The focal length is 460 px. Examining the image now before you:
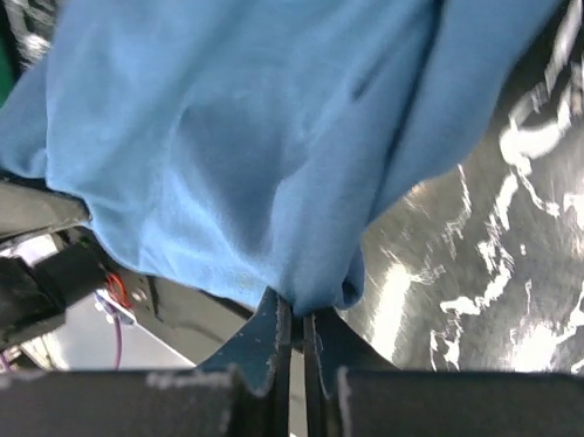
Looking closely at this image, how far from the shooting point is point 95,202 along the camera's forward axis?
199 mm

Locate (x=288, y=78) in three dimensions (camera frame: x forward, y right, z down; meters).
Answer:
(0.173, -0.001, -0.052)

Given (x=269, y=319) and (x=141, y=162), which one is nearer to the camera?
(x=269, y=319)

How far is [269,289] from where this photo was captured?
0.128 m

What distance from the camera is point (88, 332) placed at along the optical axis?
0.692m

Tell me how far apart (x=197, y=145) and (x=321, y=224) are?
0.232ft

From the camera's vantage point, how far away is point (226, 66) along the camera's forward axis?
0.177 metres

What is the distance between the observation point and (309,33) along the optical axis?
167 mm

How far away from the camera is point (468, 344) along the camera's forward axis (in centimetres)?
26.8

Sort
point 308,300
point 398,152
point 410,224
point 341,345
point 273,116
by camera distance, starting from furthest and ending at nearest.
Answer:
point 410,224, point 273,116, point 398,152, point 308,300, point 341,345

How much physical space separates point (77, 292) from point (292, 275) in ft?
1.470

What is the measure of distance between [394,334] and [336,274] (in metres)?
0.200

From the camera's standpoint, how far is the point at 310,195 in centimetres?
13.0

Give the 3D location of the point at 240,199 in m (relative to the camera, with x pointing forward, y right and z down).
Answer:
(0.160, -0.018, -0.007)

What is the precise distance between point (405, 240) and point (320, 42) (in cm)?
13.6

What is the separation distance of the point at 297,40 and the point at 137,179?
8.6cm

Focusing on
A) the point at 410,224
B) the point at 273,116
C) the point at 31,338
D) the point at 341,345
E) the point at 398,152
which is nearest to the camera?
the point at 341,345

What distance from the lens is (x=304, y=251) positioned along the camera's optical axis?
0.410 ft

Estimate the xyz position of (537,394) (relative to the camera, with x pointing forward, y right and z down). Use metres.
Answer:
(0.032, 0.018, 0.013)

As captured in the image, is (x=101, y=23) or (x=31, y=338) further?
(x=31, y=338)

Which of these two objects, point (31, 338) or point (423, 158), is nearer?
point (423, 158)

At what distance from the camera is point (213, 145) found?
173mm

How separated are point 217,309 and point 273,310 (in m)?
0.336
